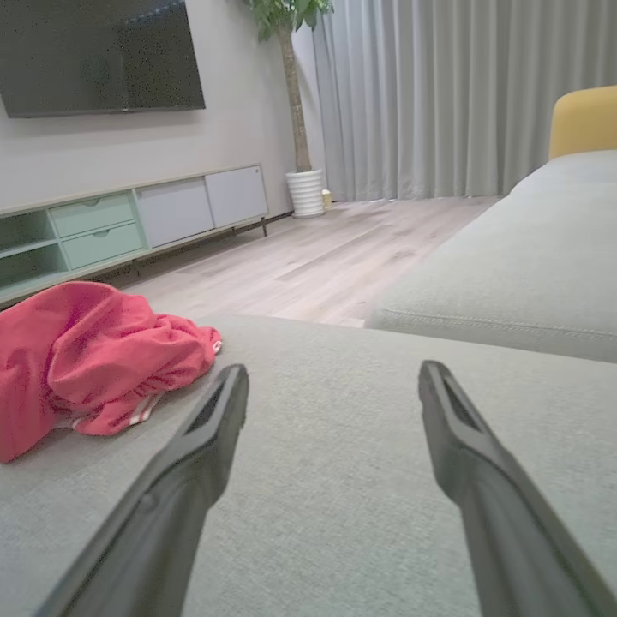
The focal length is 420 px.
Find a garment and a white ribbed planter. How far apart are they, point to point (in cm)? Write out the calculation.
Garment: pixel (73, 361), depth ~ 34.0 cm
White ribbed planter: pixel (305, 181), depth ~ 344.5 cm
Gap in the image plane ~ 133.9 cm
Depth gap = 344.5 - 34.0 = 310.5 cm
Distance = sqrt(gap in the image plane**2 + depth gap**2) = sqrt(133.9**2 + 310.5**2) = 338.1 cm
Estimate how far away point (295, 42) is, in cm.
344.3
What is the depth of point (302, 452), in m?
0.293
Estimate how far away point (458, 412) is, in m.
0.091
